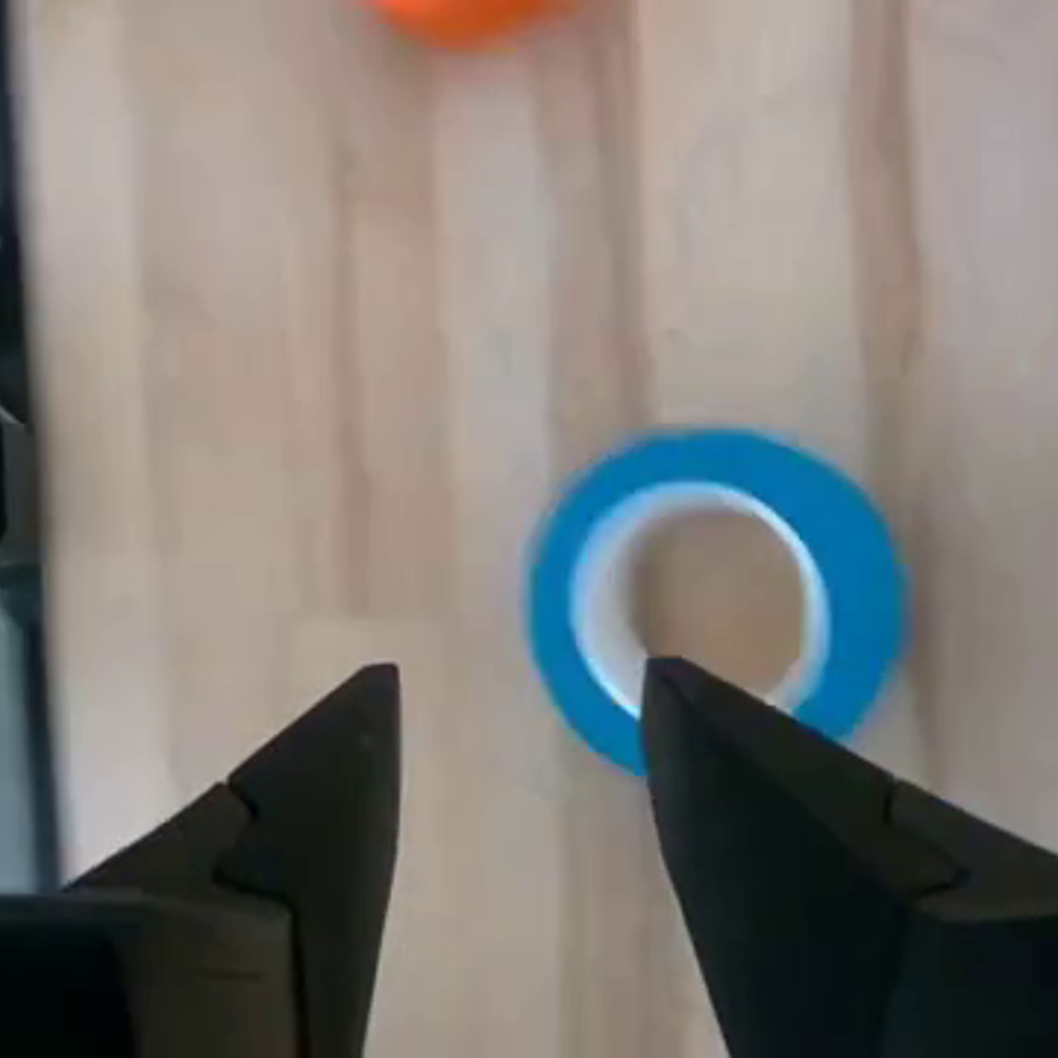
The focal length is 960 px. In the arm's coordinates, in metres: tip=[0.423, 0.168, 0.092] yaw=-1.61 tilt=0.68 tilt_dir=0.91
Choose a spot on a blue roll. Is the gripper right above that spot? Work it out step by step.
Blue roll: at (689, 471)
Where the gripper would land: (734, 641)
Error right in the image ≈ 0.000 m
Error up in the image ≈ 0.030 m
Image right, in the arm's axes = (cos(yaw), sin(yaw)) = (cos(-1.61), sin(-1.61)) = (-0.039, -0.999)
Image up, in the arm's axes = (-sin(yaw), cos(yaw)) = (0.999, -0.039)
Move = error right × image right + error up × image up = 0.000 × (-0.039, -0.999) + 0.030 × (0.999, -0.039) = (0.030, -0.001) m
Goal = tip + move = (0.423, 0.168) + (0.030, -0.001) = (0.453, 0.167) m
Length of the move = √(0.030² + (-0.001)²) = 0.030 m
Lined up (within 0.02 m)? 0.030 ≥ 0.02, so no
